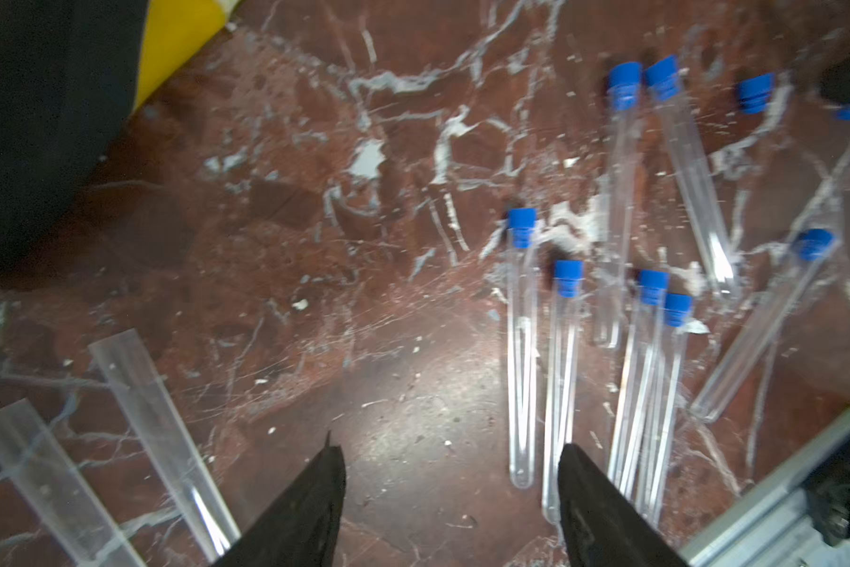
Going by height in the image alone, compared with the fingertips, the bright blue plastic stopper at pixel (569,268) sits higher.
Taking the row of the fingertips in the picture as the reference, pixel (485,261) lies above it.
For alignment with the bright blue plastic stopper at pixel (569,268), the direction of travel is right.
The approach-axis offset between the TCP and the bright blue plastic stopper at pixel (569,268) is 10.5 centimetres.
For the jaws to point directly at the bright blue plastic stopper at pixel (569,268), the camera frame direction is up.
